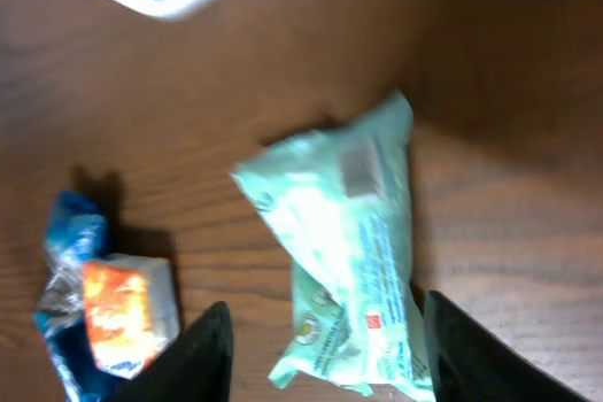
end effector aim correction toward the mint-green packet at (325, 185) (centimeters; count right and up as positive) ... [0.3, 1.4]
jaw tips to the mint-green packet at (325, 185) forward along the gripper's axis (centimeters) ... 6.2
